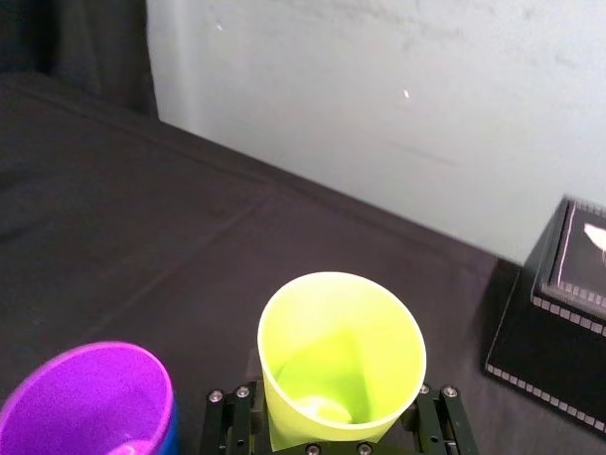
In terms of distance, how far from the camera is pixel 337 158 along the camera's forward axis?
77.0 cm

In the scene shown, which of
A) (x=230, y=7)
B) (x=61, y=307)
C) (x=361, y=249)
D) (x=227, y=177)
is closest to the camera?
(x=61, y=307)

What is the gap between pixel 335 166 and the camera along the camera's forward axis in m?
0.781

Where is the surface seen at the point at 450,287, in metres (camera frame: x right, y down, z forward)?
(0.135, 0.055, 0.356)

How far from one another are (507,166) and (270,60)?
1.511ft

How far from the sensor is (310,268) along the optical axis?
0.362 meters

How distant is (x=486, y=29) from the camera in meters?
0.528

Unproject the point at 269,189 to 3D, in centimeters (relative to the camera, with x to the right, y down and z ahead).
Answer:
(-3.9, -4.5, 46.1)

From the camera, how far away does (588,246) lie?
0.259 m

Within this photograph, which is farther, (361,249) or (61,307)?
(361,249)

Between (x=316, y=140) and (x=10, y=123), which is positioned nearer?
(x=10, y=123)

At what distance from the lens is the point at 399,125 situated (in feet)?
2.180

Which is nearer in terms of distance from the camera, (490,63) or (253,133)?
(490,63)

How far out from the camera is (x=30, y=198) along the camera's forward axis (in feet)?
1.356

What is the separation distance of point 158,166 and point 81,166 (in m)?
0.089

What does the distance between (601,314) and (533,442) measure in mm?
100

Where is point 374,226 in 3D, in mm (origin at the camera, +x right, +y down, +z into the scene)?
(76, -2, 419)

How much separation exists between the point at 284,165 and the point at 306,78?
0.647ft

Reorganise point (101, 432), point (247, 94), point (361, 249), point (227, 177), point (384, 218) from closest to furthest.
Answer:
point (101, 432) < point (361, 249) < point (384, 218) < point (227, 177) < point (247, 94)

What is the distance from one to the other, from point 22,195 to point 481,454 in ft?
1.585

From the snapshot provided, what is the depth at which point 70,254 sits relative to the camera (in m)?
0.353

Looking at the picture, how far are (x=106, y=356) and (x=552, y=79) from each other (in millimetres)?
591

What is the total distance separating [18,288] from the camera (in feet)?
1.042
